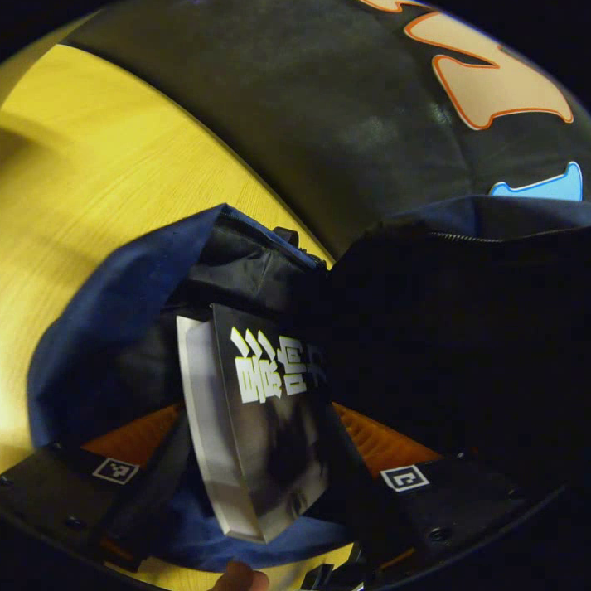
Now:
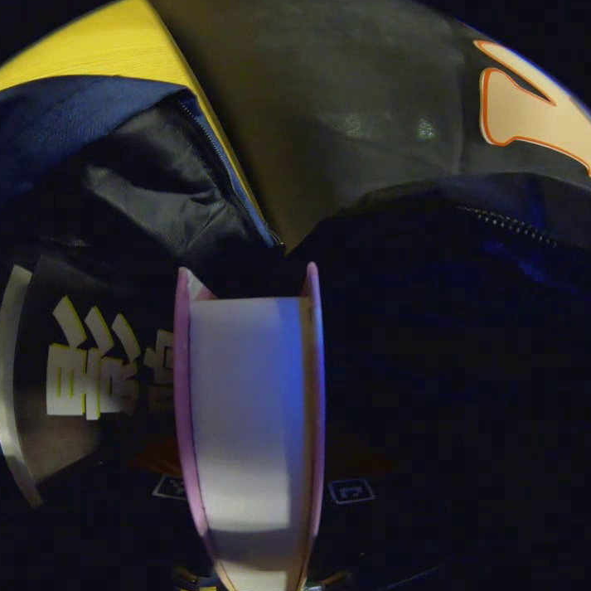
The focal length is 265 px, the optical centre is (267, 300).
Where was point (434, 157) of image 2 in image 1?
[441, 159]
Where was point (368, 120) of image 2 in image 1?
[374, 145]
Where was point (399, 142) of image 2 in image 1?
[407, 157]
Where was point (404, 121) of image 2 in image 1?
[403, 135]
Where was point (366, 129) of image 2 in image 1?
[376, 154]
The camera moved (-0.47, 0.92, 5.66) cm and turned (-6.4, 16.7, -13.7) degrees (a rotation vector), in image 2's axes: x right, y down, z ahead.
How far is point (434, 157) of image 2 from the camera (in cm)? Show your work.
Same point in image 1: (441, 159)
Lens distortion: too large to triangulate
Estimated depth ≈ 23.3 cm
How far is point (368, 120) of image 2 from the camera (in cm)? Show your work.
Same point in image 1: (374, 145)
Lens distortion: too large to triangulate
Estimated depth ≈ 22.6 cm
